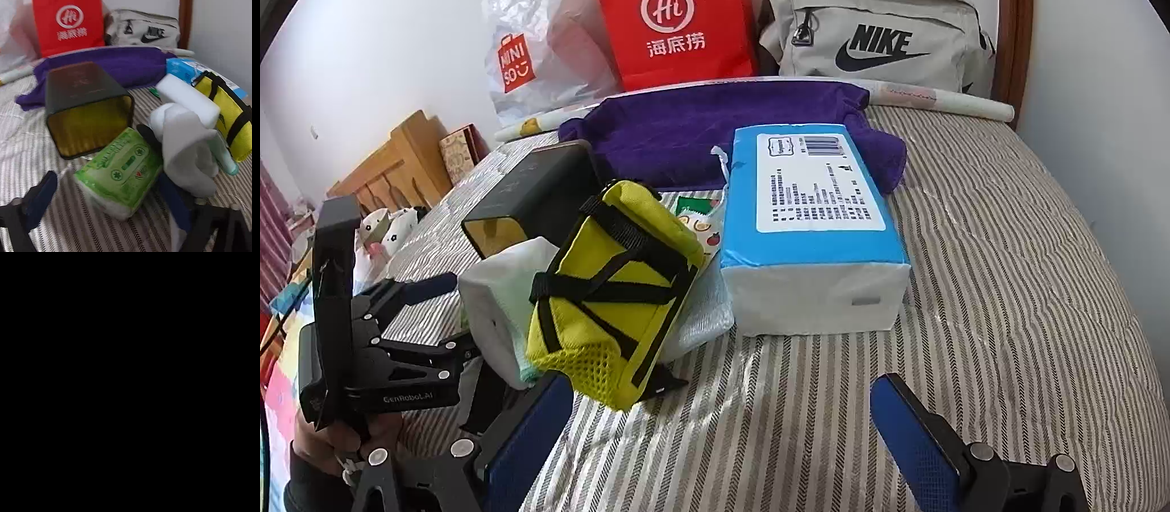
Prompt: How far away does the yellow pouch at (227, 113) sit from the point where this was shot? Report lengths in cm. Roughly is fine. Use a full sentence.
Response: The camera sees the yellow pouch at (227, 113) at a depth of 12 centimeters.

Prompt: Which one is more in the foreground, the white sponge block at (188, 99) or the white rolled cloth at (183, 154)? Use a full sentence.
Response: In the comparison between the white sponge block at (188, 99) and the white rolled cloth at (183, 154), the closer to the camera is the white rolled cloth.

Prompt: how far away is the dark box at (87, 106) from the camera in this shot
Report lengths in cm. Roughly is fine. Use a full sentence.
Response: The dark box at (87, 106) lies at roughly 11 centimeters from the camera.

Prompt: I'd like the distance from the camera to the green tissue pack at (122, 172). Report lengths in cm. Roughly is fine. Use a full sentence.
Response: The distance between the lens and the green tissue pack at (122, 172) is 10 centimeters.

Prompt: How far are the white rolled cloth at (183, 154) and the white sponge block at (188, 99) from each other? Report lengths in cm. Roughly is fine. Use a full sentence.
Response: A string stretched from the white rolled cloth at (183, 154) to the white sponge block at (188, 99) would measure 8 centimeters.

